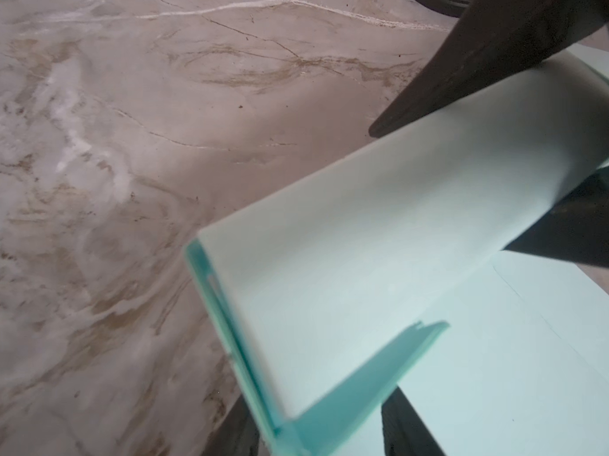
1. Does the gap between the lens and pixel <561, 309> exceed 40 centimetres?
nope
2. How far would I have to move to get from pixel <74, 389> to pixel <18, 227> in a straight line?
around 9.5 centimetres
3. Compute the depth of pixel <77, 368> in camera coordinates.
around 14.2 centimetres
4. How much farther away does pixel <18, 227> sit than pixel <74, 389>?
around 3.7 centimetres
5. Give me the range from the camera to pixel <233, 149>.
around 21.1 centimetres
